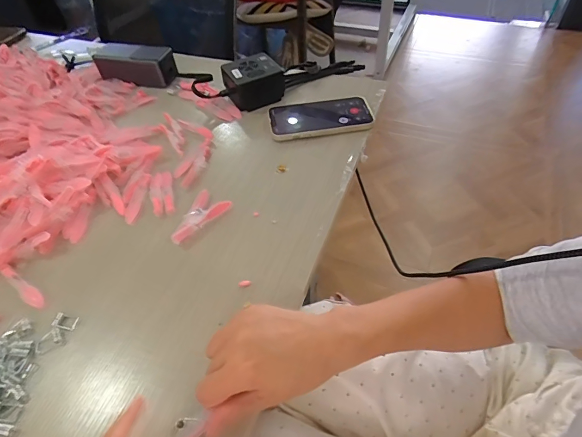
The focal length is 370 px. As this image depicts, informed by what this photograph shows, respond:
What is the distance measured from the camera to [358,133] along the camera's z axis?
510mm

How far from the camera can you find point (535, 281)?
11.76 inches

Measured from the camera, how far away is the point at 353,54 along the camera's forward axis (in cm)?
222.6

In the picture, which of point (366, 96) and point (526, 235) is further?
point (526, 235)

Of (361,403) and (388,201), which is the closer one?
(361,403)

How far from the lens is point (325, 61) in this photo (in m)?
1.879

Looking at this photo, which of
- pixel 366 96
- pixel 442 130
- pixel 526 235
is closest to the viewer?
pixel 366 96

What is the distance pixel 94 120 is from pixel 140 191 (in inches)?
7.45

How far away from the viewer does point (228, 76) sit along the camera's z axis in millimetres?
541

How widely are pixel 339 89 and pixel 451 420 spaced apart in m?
0.461

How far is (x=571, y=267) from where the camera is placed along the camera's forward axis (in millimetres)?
273

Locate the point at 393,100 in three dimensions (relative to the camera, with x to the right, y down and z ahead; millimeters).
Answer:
(502, -583, 1807)

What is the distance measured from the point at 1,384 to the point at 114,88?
46.7 cm

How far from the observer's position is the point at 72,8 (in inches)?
87.83

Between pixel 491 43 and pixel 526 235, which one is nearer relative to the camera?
pixel 526 235

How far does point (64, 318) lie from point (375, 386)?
30.9 centimetres

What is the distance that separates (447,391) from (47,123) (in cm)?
63.7

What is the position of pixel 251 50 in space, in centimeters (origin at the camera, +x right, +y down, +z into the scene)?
(-20.3, -86.4, 188.1)

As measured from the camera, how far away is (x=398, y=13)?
8.195 ft

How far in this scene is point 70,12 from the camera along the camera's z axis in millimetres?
2271

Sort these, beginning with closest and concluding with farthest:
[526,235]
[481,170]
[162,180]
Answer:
[162,180], [526,235], [481,170]

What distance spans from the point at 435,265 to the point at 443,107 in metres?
0.887

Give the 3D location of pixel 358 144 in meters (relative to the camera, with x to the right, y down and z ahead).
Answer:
(0.094, -0.104, 0.519)
